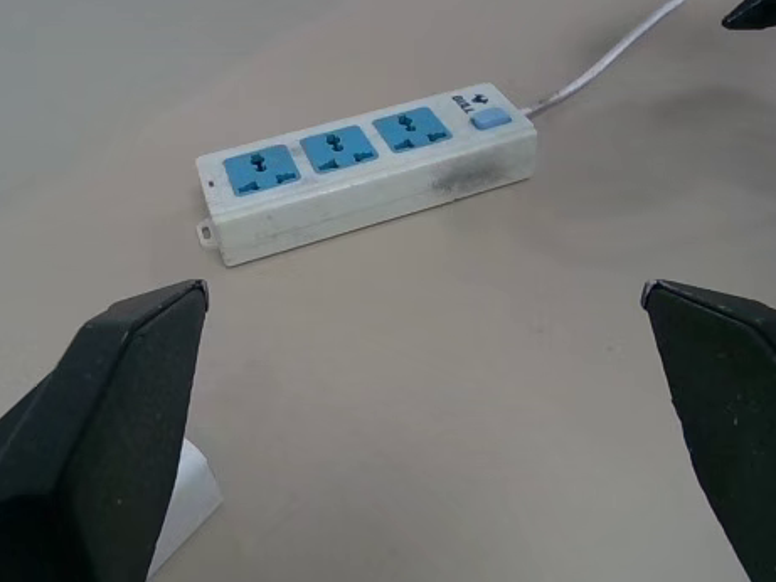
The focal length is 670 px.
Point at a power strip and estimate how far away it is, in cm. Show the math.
Pixel: (295, 189)
Endpoints: (210, 212), (534, 127)
Apparent span = sqrt((534 - 210)**2 + (212 - 127)**2) = 335 px
Actual span ~ 17.1 cm
Distance = focal length * actual span / apparent span = 670 * 17.1 / 335 = 34.2 cm
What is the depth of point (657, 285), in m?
0.101
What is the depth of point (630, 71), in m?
0.437
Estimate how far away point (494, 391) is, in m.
0.272
